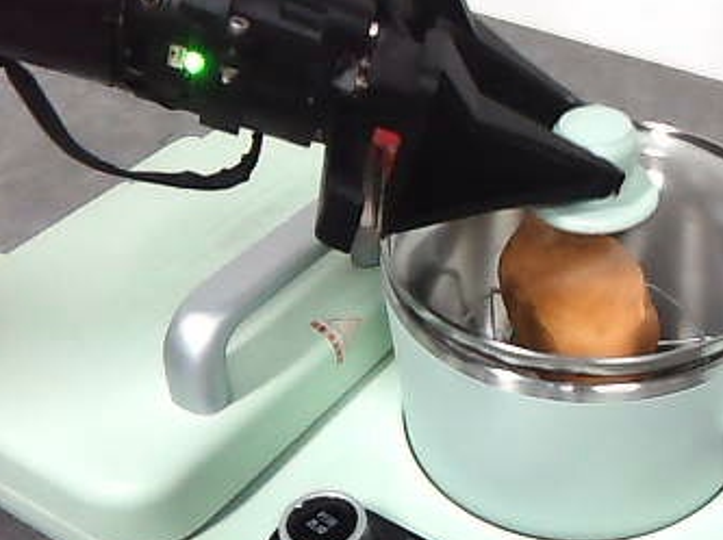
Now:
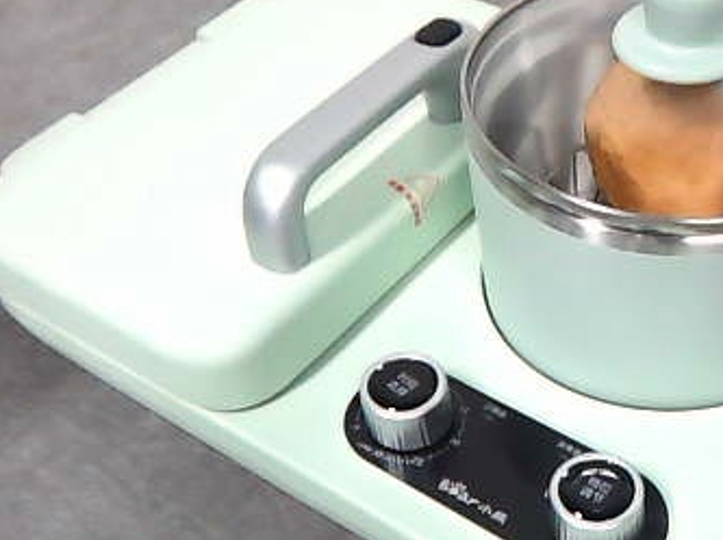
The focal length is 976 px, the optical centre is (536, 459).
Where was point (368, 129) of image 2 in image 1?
[290, 275]
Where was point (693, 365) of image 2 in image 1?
[606, 500]
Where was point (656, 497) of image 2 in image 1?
out of view
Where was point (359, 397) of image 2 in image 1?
[278, 536]
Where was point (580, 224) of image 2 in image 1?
[493, 372]
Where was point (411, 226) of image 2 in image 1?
[332, 365]
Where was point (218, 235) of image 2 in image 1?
[139, 375]
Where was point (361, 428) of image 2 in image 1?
out of view
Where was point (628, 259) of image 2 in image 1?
[540, 404]
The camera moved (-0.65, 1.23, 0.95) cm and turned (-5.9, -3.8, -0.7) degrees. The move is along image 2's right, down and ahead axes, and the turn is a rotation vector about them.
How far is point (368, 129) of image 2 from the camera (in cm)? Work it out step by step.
Same point in image 1: (290, 275)
Lens distortion: small
Without the rotation = (290, 275) rotated by (5.9, 3.8, 0.7) degrees = (355, 169)
Disparity in y = 169 − 129 = 40 px
Pixels from centre = 169 − 459 = -290 px
Depth = (focal length × move down − pixels from centre × move ahead) ÷ disparity = (976 × 1.23 − (-290) × 0.95) ÷ 40 = (1200.48 − (-275.5)) ÷ 40 = 1475.98 ÷ 40 = 36.9 cm
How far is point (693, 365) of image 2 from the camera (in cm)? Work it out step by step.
Same point in image 1: (606, 500)
Lens distortion: small
Without the rotation = (606, 500) rotated by (5.9, 3.8, 0.7) degrees = (672, 401)
Disparity in y = 401 − 365 = 36 px
Pixels from centre = 401 − 459 = -58 px
Depth = (focal length × move down − pixels from centre × move ahead) ÷ disparity = (976 × 1.23 − (-58) × 0.95) ÷ 36 = (1200.48 − (-55.1)) ÷ 36 = 1255.58 ÷ 36 = 34.9 cm
